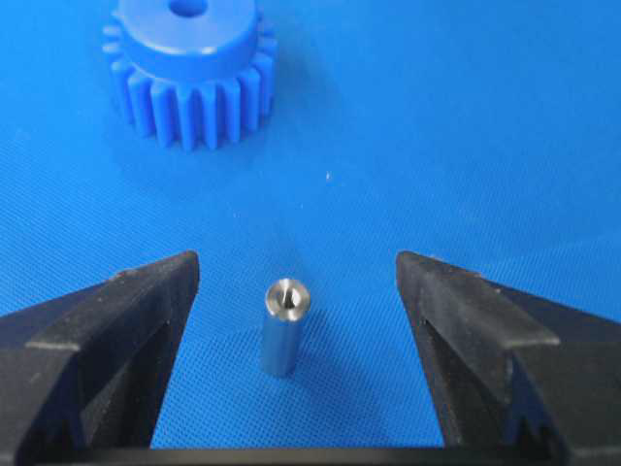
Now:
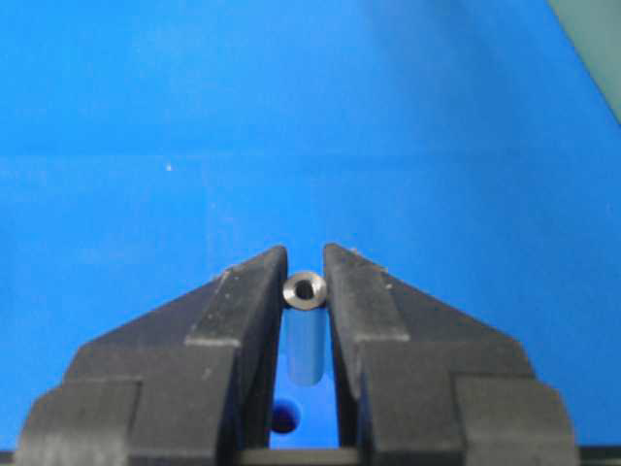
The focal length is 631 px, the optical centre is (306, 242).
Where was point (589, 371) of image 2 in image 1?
[507, 13]
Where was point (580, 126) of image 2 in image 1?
out of view
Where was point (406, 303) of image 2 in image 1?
on the gripper
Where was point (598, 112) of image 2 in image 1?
out of view
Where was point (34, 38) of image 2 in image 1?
out of view
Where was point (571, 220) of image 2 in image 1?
out of view
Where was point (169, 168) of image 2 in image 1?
out of view
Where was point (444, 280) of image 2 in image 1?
out of view
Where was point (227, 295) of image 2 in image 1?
on the gripper
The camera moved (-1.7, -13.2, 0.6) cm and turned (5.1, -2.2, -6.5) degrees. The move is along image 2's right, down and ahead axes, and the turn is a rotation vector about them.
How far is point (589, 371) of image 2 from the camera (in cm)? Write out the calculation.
In image 1: (507, 13)
Lens distortion: small
With the camera's turn undone = (507, 13) rotated by (-5.1, 2.2, 6.5) degrees = (550, 97)
Parallax in y = 97 - 371 = -274 px
Pixels from centre = 97 - 242 = -145 px
Depth = (focal length · move down - pixels from centre · move ahead) / parallax = (631 · (-13.2) - (-145) · 0.6) / (-274) = (-8329.2 - (-87)) / (-274) = -8242.2 / (-274) = 30.1 cm
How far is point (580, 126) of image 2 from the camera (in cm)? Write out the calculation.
In image 1: out of view, so can't triangulate
Estimated depth ≈ 40.8 cm
